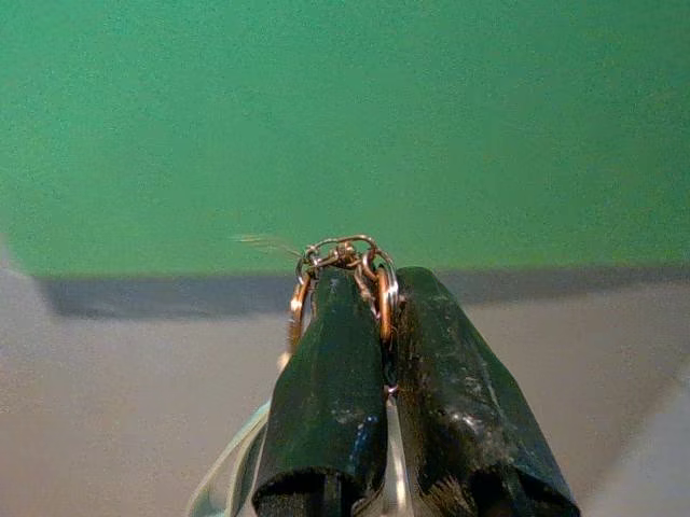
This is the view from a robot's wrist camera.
How far into the scene is point (x=187, y=271), counting from the camera? Round it. Tell me briefly. Point (x=187, y=271) sits about 33 centimetres away.
Need depth of point (x=352, y=409) from the camera. Round it. Tell me briefly. About 6 centimetres.
Pick the farther one: point (x=121, y=380) or point (x=419, y=107). Tell me briefly. Point (x=121, y=380) lies farther out.
